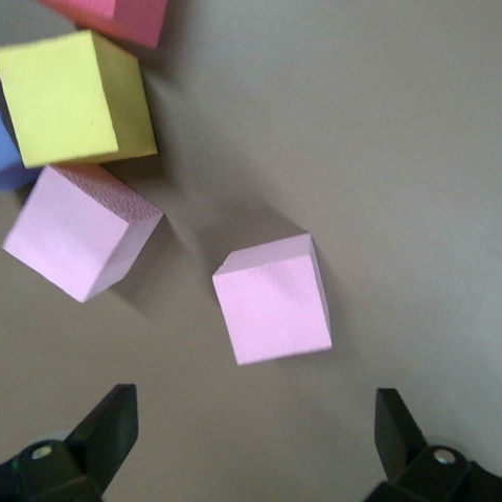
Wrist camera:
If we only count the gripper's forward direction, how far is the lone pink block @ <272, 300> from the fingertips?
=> 2.9 inches
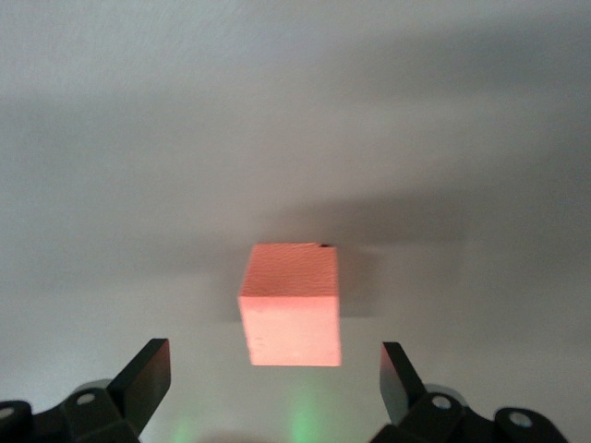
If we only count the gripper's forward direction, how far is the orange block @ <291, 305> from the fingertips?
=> 2.1 inches
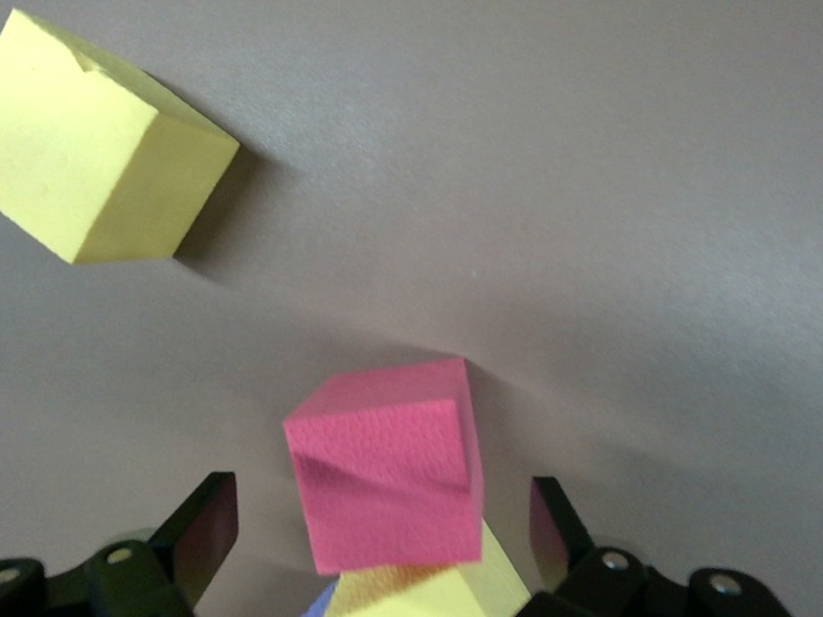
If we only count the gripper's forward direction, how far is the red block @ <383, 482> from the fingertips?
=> 0.2 inches
